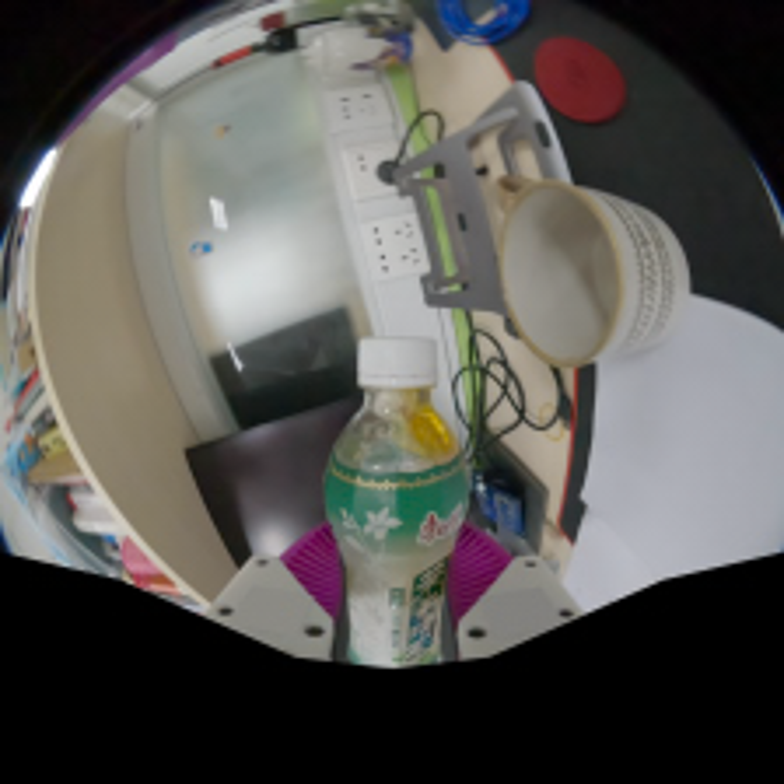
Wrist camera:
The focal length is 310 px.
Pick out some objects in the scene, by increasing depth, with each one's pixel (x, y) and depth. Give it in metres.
1. white ceramic mug: [589, 274], 0.155 m
2. white paper sheet: [600, 572], 0.231 m
3. black cable: [386, 169], 0.306 m
4. white power strip: [379, 253], 0.370 m
5. black monitor: [260, 488], 0.386 m
6. black cable: [498, 369], 0.395 m
7. blue box: [505, 509], 0.405 m

